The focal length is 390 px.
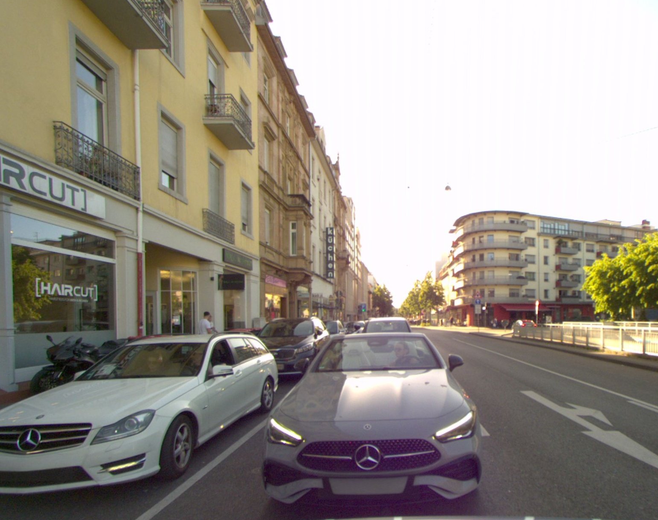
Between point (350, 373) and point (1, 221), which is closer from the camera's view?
point (350, 373)

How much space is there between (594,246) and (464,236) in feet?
80.3

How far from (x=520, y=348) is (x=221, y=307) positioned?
1435 cm

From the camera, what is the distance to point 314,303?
34.5m

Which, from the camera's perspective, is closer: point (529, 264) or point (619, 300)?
point (619, 300)

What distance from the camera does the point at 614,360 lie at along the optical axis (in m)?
12.0

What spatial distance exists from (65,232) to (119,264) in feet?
4.74

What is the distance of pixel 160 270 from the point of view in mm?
14711

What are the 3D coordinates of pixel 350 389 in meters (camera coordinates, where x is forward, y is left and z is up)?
(3.86, -0.23, -1.32)

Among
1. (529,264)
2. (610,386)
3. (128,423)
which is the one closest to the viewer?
(128,423)

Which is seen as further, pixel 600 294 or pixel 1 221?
pixel 600 294

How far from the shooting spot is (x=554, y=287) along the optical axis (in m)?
59.8

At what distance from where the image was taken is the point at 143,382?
5.82 metres

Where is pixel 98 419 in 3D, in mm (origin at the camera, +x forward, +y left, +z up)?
(3914, 2122, -1518)

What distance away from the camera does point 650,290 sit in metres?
24.8

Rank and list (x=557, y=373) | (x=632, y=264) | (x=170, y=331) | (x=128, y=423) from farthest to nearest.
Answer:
(x=632, y=264) → (x=170, y=331) → (x=557, y=373) → (x=128, y=423)

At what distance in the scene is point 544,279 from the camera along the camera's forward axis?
59.4 m

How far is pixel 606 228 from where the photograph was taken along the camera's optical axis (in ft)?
211

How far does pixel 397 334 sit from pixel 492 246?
51.4m

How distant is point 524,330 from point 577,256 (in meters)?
49.0

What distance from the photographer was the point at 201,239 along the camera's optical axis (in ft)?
47.8

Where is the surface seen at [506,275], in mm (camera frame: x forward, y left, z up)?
(57548, -27910, -2119)

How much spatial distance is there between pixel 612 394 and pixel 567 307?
6401 centimetres
